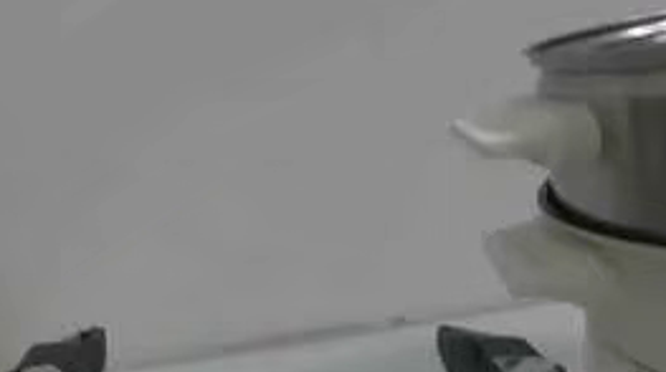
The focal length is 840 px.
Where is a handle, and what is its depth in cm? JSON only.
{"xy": [540, 130], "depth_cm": 33.4}
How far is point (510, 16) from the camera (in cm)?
65.0
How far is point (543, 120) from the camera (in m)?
0.34
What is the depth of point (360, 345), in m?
0.66
